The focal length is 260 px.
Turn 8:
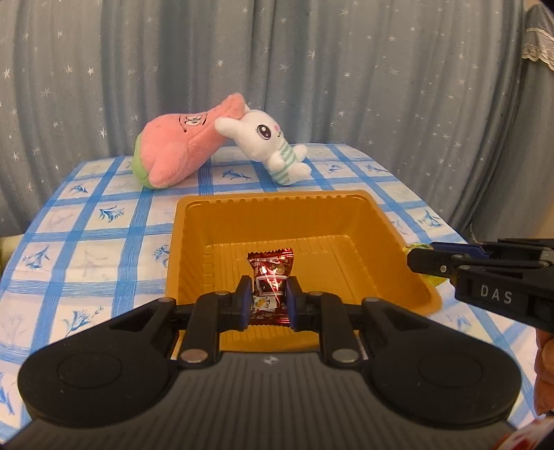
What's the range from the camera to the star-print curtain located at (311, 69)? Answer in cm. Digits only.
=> 56.9
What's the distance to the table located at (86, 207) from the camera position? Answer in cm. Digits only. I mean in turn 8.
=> 39.4
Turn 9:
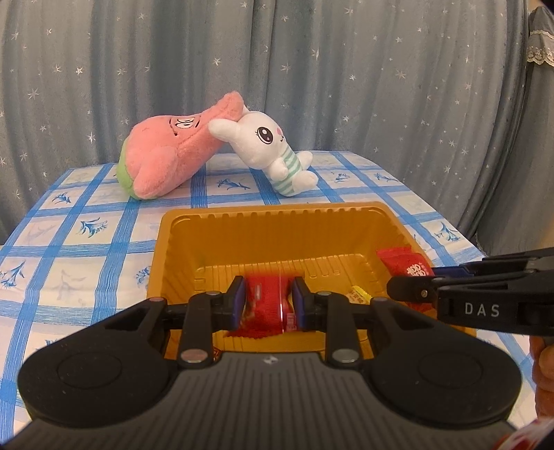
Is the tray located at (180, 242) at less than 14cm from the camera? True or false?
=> false
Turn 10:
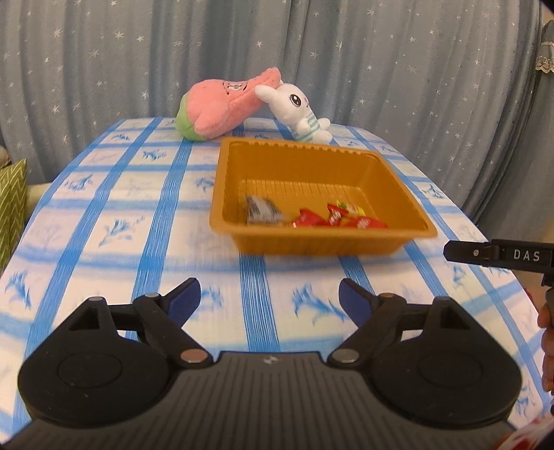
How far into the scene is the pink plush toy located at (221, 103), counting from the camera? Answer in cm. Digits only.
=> 47.0
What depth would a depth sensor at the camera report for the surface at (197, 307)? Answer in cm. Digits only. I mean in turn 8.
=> 8.8
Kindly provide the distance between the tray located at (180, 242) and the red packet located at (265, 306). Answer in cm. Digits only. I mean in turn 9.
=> 15.6
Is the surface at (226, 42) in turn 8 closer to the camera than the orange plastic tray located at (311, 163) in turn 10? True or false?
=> false
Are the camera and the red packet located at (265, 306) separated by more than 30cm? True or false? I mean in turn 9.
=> false
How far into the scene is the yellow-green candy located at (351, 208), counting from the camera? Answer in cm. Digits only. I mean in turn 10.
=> 36.8
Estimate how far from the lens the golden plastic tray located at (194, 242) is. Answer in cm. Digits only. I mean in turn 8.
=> 30.5
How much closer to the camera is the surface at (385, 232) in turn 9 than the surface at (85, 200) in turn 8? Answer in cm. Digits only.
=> 11.9
